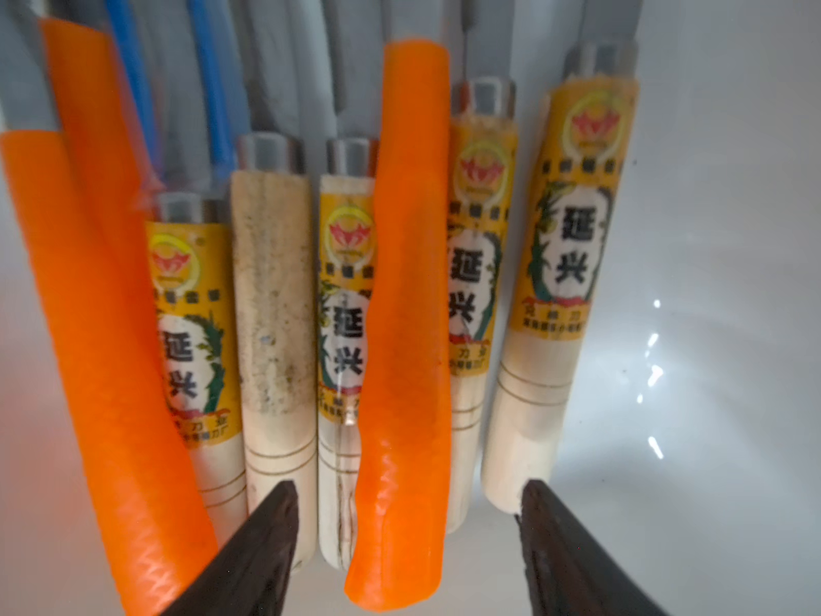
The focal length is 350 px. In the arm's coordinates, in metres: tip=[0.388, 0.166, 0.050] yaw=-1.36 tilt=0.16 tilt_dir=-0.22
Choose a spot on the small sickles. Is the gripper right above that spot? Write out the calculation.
Small sickles: pixel (274, 320)
Where the gripper would land: (402, 492)
Gap right in the image ~ -0.035 m
Gap up in the image ~ 0.044 m
Image right, in the arm's axes = (cos(yaw), sin(yaw)) = (cos(-1.36), sin(-1.36)) = (0.209, -0.978)
Image up, in the arm's axes = (-sin(yaw), cos(yaw)) = (0.978, 0.209)
Move = gap right * image right + gap up * image up = -0.035 * (0.209, -0.978) + 0.044 * (0.978, 0.209) = (0.036, 0.043) m
New position = tip + move = (0.388, 0.166) + (0.036, 0.043) = (0.424, 0.209) m
Length of the move = sqrt(0.036**2 + 0.043**2) = 0.056 m
Lined up (within 0.02 m)? 0.056 >= 0.02, so no
